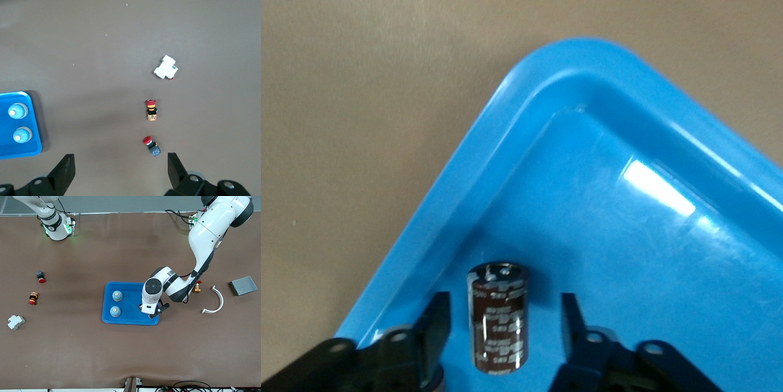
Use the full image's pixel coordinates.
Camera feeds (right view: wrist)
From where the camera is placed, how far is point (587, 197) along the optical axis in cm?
15.4

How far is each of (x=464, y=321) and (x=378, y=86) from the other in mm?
129

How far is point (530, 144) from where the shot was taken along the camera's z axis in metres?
0.149

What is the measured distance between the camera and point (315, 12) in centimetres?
15.0

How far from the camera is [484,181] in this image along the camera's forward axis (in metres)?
0.134

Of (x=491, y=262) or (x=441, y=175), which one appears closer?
(x=441, y=175)

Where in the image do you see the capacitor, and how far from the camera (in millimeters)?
(499,317), 138 millimeters

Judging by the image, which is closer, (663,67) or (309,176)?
(663,67)

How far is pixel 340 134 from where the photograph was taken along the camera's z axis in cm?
16.0

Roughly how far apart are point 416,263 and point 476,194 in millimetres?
39

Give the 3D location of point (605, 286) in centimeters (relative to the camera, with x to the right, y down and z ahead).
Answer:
(4.2, 4.5, 16.3)

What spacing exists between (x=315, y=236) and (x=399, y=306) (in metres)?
0.068

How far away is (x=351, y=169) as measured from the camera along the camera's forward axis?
0.163 meters

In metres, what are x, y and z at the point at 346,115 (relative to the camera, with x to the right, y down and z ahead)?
(-0.090, -0.042, 0.158)

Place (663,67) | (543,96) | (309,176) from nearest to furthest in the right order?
(543,96) < (663,67) < (309,176)

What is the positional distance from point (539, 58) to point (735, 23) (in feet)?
0.309

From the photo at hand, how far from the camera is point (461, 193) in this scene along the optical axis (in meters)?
0.128

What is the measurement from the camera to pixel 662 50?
0.143 metres
